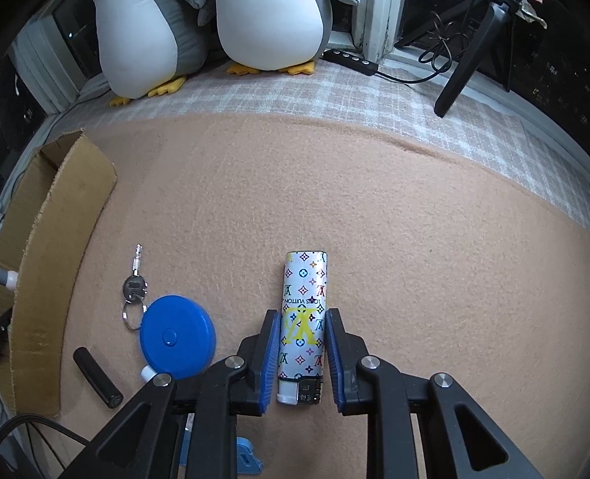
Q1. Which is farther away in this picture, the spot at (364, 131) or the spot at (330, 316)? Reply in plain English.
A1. The spot at (364, 131) is the farther one.

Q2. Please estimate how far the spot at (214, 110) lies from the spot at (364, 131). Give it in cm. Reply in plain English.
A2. ~14.6 cm

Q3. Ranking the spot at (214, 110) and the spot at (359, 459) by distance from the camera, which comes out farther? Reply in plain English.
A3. The spot at (214, 110) is deeper.

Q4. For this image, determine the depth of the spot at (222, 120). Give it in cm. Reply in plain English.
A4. About 19.7 cm from the camera.

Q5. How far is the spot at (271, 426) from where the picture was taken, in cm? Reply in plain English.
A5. I'd estimate 10.4 cm.

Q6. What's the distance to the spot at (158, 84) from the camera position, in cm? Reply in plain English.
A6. Looks like 23.3 cm.

